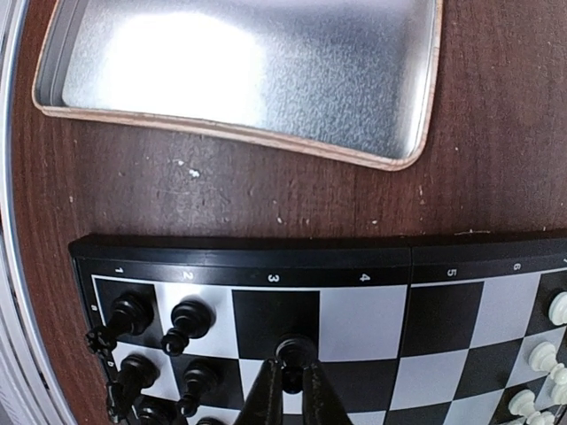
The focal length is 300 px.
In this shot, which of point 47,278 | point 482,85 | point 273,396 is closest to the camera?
point 273,396

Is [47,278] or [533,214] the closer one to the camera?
[533,214]

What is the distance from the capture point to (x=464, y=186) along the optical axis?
0.107 meters

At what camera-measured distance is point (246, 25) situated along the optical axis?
10.1 centimetres

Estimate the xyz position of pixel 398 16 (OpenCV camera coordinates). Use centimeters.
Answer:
(4.3, -7.6, 9.6)

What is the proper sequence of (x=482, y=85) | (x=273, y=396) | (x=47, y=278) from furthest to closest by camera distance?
1. (x=47, y=278)
2. (x=482, y=85)
3. (x=273, y=396)

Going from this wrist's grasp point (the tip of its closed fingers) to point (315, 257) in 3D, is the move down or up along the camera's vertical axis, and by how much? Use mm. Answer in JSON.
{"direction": "up", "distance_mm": 39}

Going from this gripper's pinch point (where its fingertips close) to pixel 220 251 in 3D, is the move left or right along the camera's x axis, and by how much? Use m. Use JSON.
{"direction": "left", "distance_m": 0.026}

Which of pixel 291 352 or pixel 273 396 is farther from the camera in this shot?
pixel 291 352

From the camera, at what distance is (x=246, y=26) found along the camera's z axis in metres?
0.101

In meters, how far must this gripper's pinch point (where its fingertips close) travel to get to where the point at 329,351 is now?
0.020

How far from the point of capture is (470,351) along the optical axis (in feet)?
0.336

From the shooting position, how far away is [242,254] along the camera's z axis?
0.338ft

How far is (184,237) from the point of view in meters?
0.117

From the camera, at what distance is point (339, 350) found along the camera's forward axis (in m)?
0.106

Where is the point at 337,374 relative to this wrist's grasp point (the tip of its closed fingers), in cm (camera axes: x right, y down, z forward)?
(1.8, 1.2, 1.6)

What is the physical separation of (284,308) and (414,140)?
0.076 metres

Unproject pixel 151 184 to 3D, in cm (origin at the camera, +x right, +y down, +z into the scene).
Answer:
(-5.7, -1.1, 11.7)

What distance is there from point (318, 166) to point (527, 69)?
0.356 ft

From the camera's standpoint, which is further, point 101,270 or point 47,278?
point 47,278

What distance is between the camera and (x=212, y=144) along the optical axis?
0.112m

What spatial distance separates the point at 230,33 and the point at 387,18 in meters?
0.062

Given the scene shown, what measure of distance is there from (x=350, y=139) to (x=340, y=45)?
37 mm

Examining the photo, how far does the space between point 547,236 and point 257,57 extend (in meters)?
0.143

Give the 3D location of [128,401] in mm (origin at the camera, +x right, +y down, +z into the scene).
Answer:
(-66, 79, 95)

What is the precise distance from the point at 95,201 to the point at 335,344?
0.399 ft

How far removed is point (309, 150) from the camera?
0.326 feet
